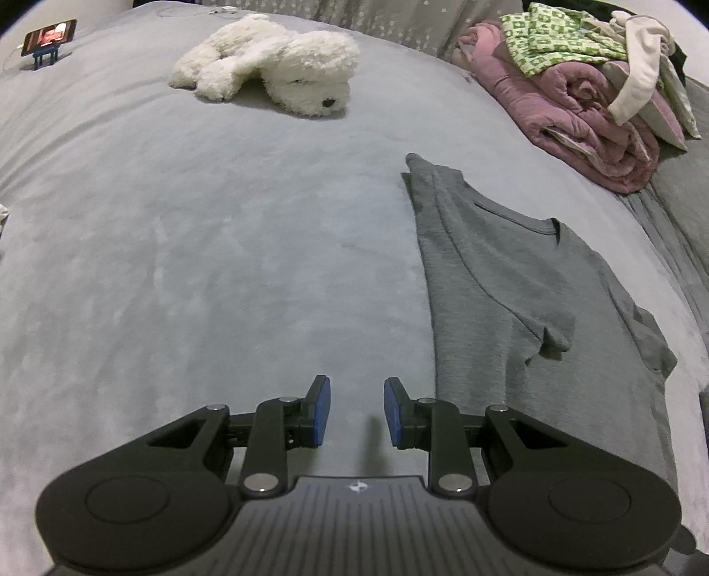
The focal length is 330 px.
> How much distance separates the camera from the white plush dog, in cm? Answer in a sentence.
The white plush dog is at a depth of 32.0 centimetres.
> What distance separates the point at (299, 163) from the camera, in cm? Answer in a sentence.
The estimated depth of the point at (299, 163) from the camera is 30.6 centimetres.
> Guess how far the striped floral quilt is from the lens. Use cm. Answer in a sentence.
I can't find the striped floral quilt in this picture.
> Find the grey T-shirt. Give the pixel, then the depth in cm.
(523, 283), 30.7 centimetres
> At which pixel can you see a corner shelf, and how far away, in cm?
I don't see any corner shelf in this image.
